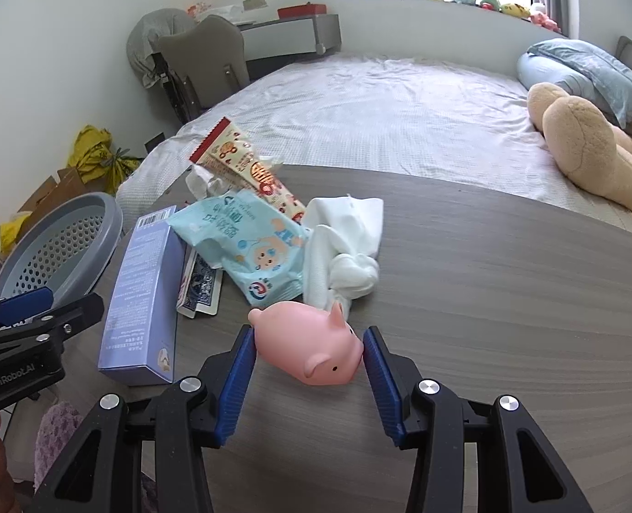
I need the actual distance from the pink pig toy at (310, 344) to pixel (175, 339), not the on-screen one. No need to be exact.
around 12 cm
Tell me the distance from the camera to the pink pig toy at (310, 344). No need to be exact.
around 10 cm
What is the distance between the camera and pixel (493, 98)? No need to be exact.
around 73 cm
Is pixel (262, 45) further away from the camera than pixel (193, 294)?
yep
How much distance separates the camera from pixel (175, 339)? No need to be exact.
around 17 cm
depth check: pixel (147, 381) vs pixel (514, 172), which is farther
pixel (514, 172)
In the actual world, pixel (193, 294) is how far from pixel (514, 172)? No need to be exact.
around 54 cm
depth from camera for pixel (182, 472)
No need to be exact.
around 4 cm
